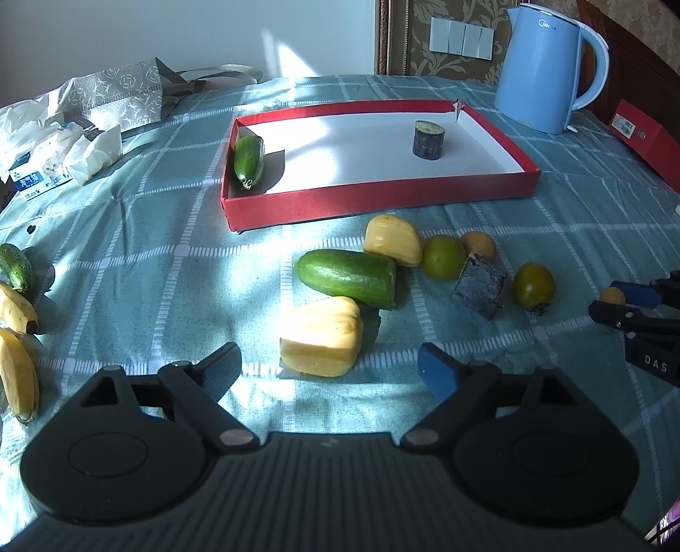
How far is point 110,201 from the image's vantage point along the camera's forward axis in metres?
0.304

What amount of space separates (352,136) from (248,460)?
1.220ft

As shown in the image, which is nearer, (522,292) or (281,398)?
(281,398)

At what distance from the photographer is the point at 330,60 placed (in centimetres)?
67.0

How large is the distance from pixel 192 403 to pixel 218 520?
40 millimetres

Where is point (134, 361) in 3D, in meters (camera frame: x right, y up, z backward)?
(-0.134, -0.064, -0.182)

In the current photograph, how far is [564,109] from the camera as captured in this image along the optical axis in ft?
1.304

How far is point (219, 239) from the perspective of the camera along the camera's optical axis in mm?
258

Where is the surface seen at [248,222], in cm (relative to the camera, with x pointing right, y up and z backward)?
(-6.7, 3.9, -25.2)

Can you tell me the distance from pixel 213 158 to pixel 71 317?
24.4 cm

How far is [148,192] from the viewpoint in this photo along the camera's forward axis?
31.2 cm

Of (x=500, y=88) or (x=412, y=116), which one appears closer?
(x=412, y=116)

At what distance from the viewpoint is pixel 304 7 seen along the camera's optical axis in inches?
21.77

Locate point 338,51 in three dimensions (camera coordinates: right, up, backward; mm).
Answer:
(19, 541, -650)

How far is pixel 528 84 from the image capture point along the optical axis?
1.299 feet

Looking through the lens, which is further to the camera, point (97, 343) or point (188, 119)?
point (188, 119)

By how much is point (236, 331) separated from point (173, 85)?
560mm

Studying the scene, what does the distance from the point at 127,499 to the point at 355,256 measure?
0.181m

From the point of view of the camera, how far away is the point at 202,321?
202mm

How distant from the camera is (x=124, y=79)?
377 millimetres

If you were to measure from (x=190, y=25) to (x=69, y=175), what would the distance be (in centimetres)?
48.7

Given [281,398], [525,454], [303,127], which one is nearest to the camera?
[525,454]

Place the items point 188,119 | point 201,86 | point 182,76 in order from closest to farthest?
1. point 188,119
2. point 182,76
3. point 201,86
